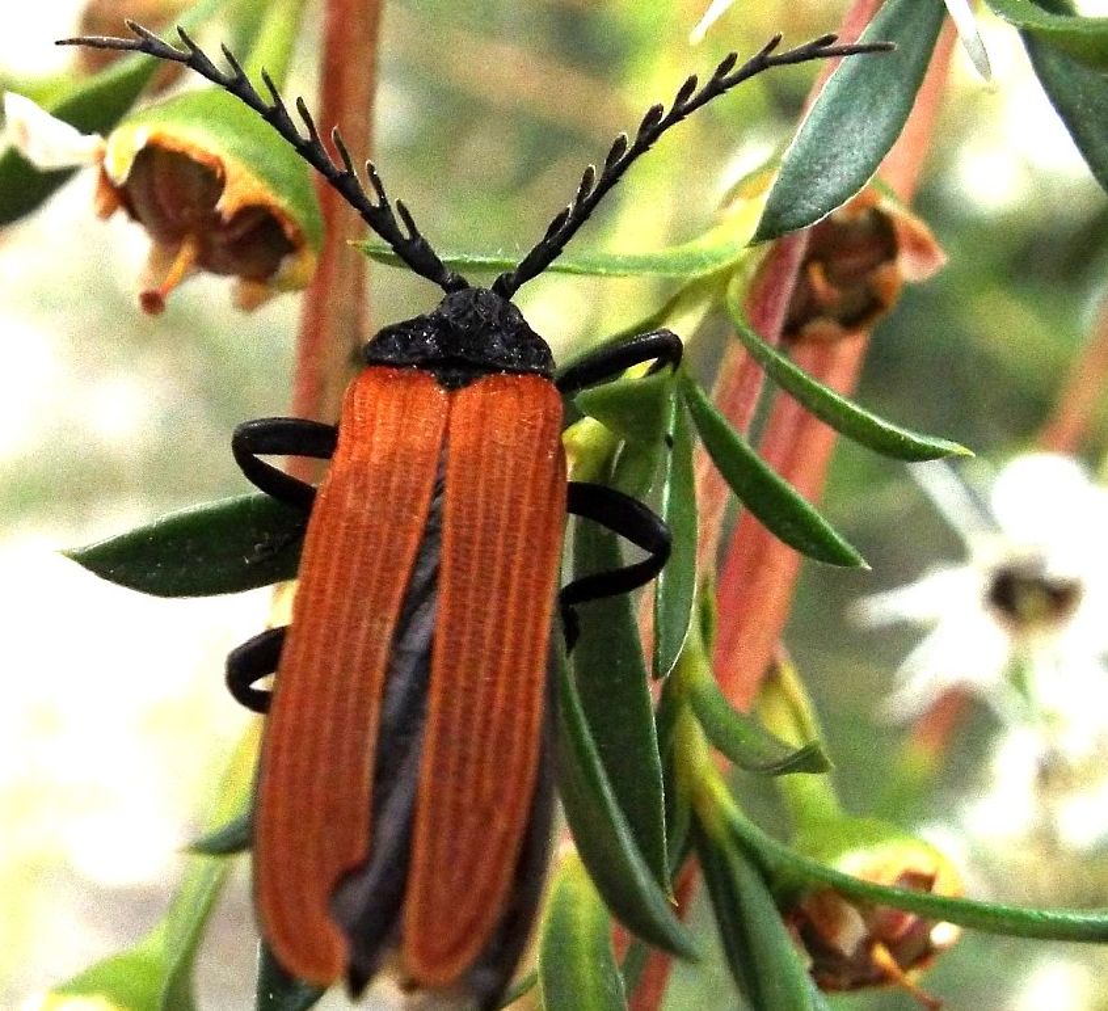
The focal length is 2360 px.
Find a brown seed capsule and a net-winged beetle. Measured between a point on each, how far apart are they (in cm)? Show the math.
Brown seed capsule: at (858, 268), depth ≈ 5.3 cm
Net-winged beetle: at (430, 597), depth ≈ 4.9 cm
Difference in the image plane ≈ 1.2 cm
Depth difference = 5.3 - 4.9 = 0.4 cm
Total distance = √(difference in the image plane² + depth difference²) = √(1.2² + 0.4²) = 1.3 cm
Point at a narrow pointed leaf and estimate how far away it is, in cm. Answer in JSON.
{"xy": [622, 264], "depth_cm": 4.6}
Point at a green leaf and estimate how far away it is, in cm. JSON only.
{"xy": [619, 699], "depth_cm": 4.4}
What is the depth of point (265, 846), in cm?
4.4
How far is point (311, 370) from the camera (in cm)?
5.4
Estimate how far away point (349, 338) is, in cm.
5.4
